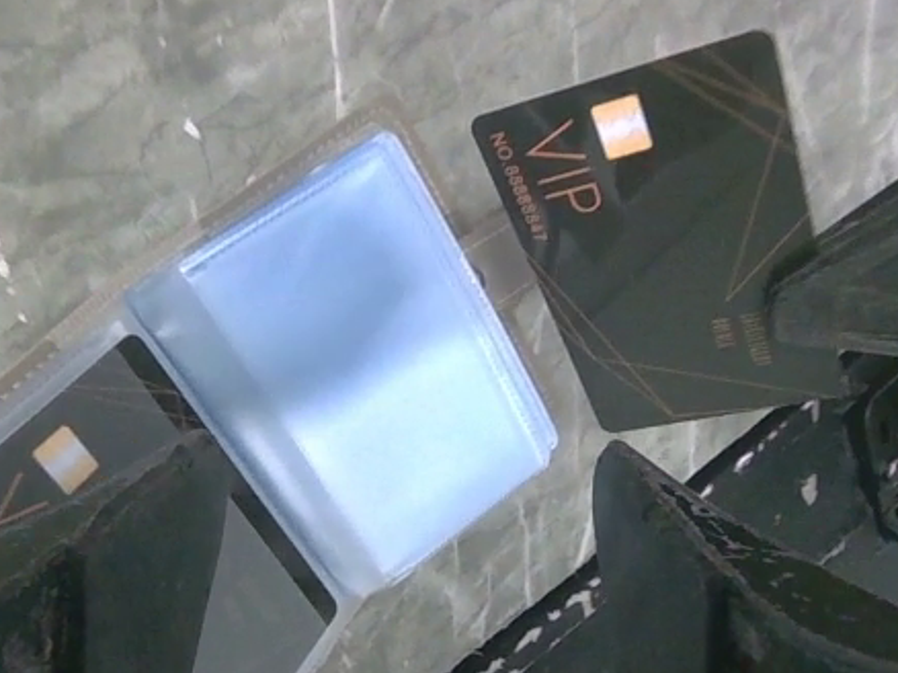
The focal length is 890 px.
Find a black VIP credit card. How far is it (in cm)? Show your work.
Location: (640, 161)
Edge pixels: (538, 277), (806, 210)
Span in pixels = sqrt((806 - 538)**2 + (277 - 210)**2) = 276 px
Actual span ~ 5.2 cm
Depth = focal length * actual span / span in pixels = 890 * 5.2 / 276 = 16.8 cm
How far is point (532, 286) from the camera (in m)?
0.25
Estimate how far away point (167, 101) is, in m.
0.19
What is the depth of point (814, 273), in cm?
16.4
